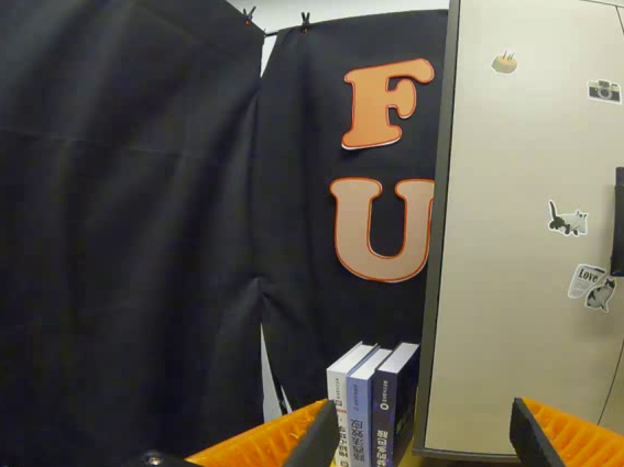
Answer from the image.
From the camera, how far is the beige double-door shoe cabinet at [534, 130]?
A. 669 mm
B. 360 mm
B.
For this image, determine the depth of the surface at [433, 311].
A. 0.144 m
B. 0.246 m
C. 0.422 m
C.
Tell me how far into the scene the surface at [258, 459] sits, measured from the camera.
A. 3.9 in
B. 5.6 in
A.
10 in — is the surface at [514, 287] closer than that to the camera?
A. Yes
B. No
B.
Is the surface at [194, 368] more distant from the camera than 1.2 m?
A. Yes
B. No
B.
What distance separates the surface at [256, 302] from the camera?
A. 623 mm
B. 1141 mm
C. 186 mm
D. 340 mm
B.
